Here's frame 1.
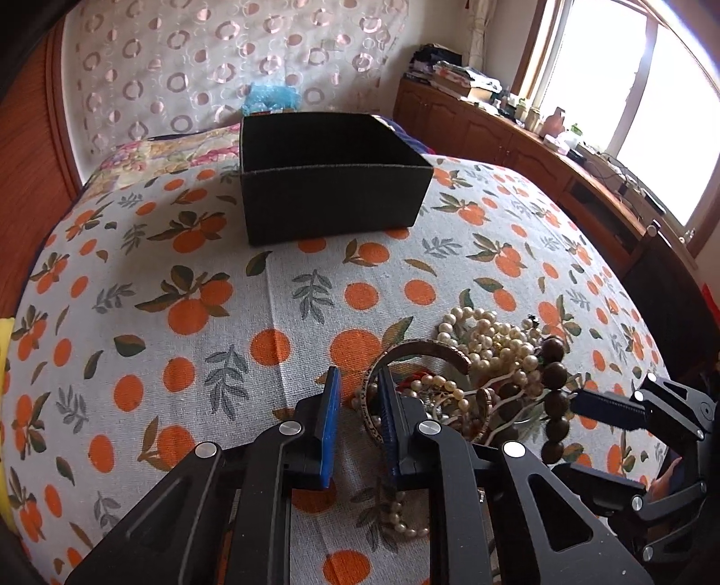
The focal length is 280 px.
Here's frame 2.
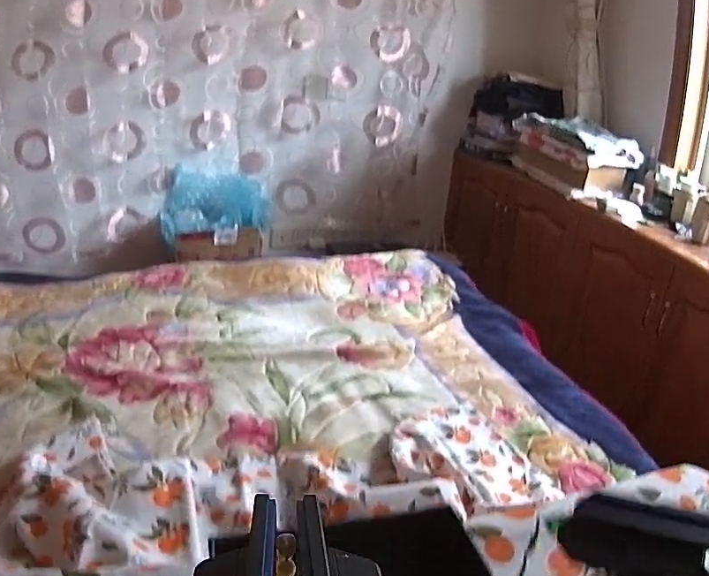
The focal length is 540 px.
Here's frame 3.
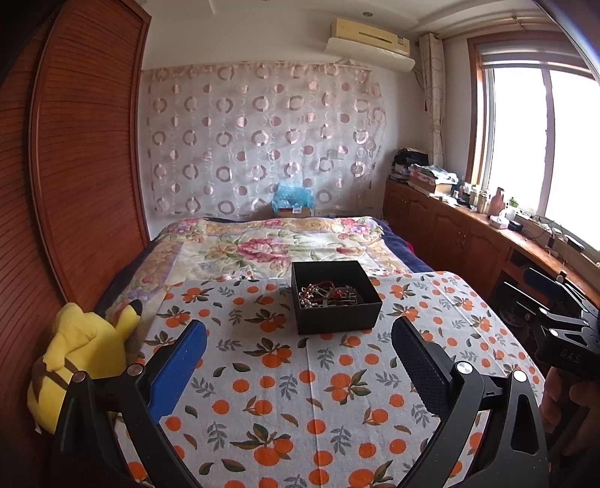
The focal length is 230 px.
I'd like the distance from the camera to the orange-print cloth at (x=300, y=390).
Somewhere near 10.0 inches.
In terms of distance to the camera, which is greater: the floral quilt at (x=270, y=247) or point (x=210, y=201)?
Point (x=210, y=201) is further.
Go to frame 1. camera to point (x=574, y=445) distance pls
Estimated at 4.9 inches.
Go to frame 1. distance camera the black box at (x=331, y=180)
It's about 6.0 inches away.
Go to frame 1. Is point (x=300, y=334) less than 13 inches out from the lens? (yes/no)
Yes
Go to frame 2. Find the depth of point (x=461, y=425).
34.2 inches, roughly.
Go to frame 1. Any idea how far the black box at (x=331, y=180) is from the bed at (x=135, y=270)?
~5.9 inches
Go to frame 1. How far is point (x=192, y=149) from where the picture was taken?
About 33.1 inches.
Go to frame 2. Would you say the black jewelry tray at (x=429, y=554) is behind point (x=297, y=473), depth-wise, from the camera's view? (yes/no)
No
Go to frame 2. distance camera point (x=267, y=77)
About 72.4 inches.
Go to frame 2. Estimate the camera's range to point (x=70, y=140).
It's about 64.5 inches away.
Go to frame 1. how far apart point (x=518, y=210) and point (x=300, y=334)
11.7 inches or so.
